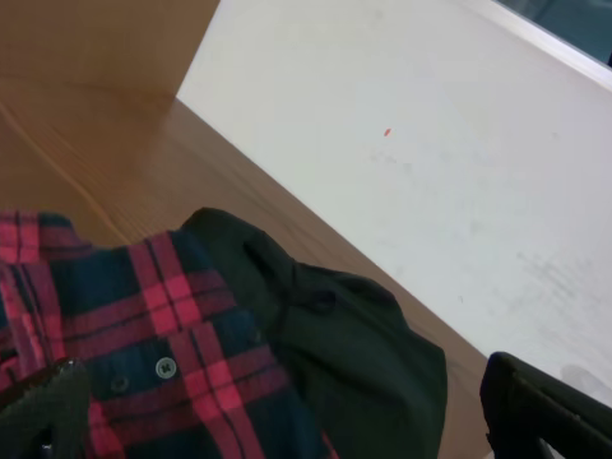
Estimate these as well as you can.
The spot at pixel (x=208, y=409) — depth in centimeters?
around 21 cm
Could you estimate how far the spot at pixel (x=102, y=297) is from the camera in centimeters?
around 22 cm
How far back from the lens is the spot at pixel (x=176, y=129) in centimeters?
around 61 cm
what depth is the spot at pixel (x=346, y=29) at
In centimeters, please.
around 59 cm
